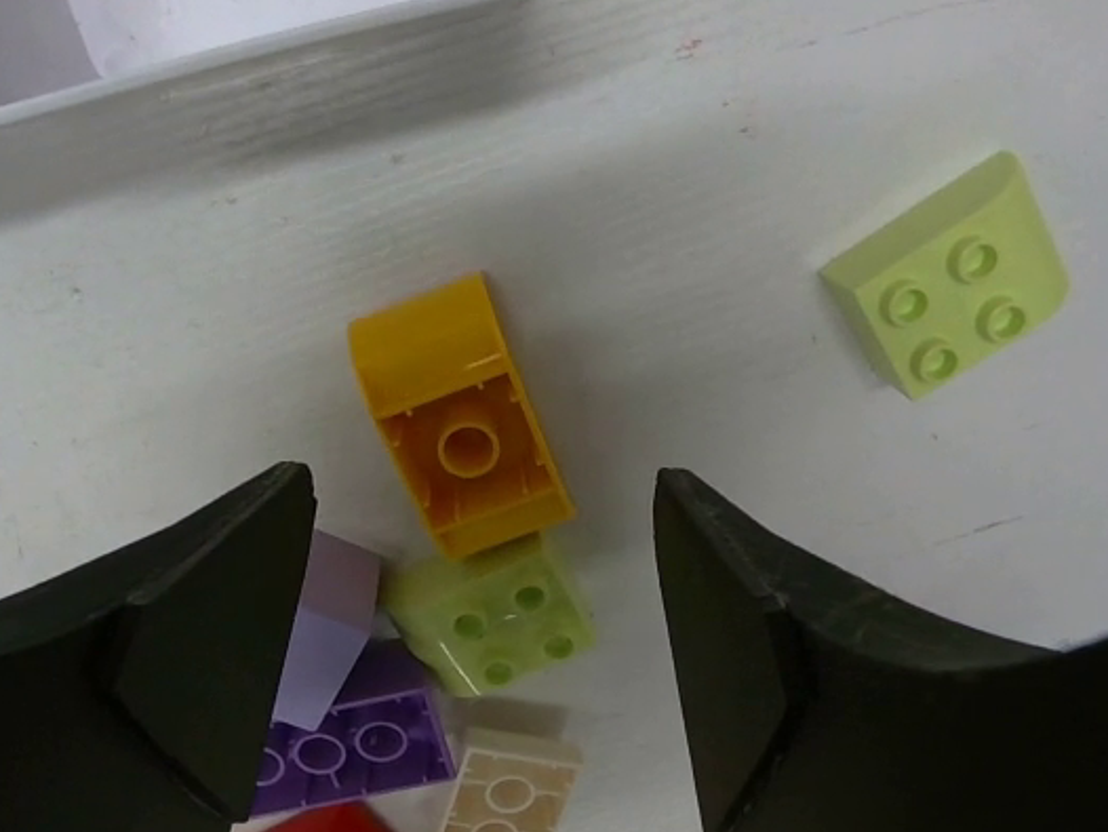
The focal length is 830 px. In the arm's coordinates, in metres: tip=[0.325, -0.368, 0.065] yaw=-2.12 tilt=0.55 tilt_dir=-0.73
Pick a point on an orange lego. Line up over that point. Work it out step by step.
Orange lego: pixel (443, 386)
Going straight down, the gripper lands at: (469, 428)
Error right in the picture ≈ -0.005 m
Error up in the picture ≈ 0.010 m
Picture right, in the arm's axes = (cos(yaw), sin(yaw)) = (cos(-2.12), sin(-2.12)) = (-0.522, -0.853)
Picture up, in the arm's axes = (-sin(yaw), cos(yaw)) = (0.853, -0.522)
Move = error right * picture right + error up * picture up = -0.005 * (-0.522, -0.853) + 0.010 * (0.853, -0.522) = (0.011, -0.001) m
Target = tip + move = (0.325, -0.368) + (0.011, -0.001) = (0.336, -0.369) m
Length of the move = sqrt(0.011^2 + (-0.001)^2) = 0.011 m
Lined up already (within 0.02 m)? 0.011 < 0.02, so yes
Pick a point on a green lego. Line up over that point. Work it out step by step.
Green lego: pixel (953, 281)
Going straight down, the gripper lands at: (469, 428)
Error right in the picture ≈ 0.103 m
Error up in the picture ≈ 0.030 m
Picture right, in the arm's axes = (cos(yaw), sin(yaw)) = (cos(-2.12), sin(-2.12)) = (-0.522, -0.853)
Picture up, in the arm's axes = (-sin(yaw), cos(yaw)) = (0.853, -0.522)
Move = error right * picture right + error up * picture up = 0.103 * (-0.522, -0.853) + 0.030 * (0.853, -0.522) = (-0.028, -0.104) m
Target = tip + move = (0.325, -0.368) + (-0.028, -0.104) = (0.297, -0.472) m
Length of the move = sqrt((-0.028)^2 + (-0.104)^2) = 0.108 m
Lined up already (within 0.02 m)? 0.108 >= 0.02, so no
